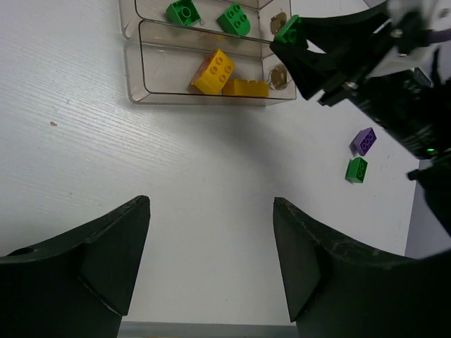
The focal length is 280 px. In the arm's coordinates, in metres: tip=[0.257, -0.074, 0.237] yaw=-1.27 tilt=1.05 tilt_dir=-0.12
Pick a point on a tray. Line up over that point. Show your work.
Tray: at (134, 98)
Spot straight below the gripper: (111, 189)
Gap right in the picture ≈ 0.025 m
Gap up in the picture ≈ 0.113 m
Picture right, in the arm's axes = (cos(yaw), sin(yaw)) = (cos(-1.27), sin(-1.27)) = (0.296, -0.955)
Picture up, in the arm's axes = (-sin(yaw), cos(yaw)) = (0.955, 0.296)
Move = gap right × picture right + gap up × picture up = 0.025 × (0.296, -0.955) + 0.113 × (0.955, 0.296) = (0.115, 0.010) m
Goal = tip + move = (0.257, -0.074) + (0.115, 0.010) = (0.372, -0.064) m
Length of the move = √(0.115² + 0.010²) = 0.115 m
Already lined up (within 0.02 m)? 0.115 ≥ 0.02, so no
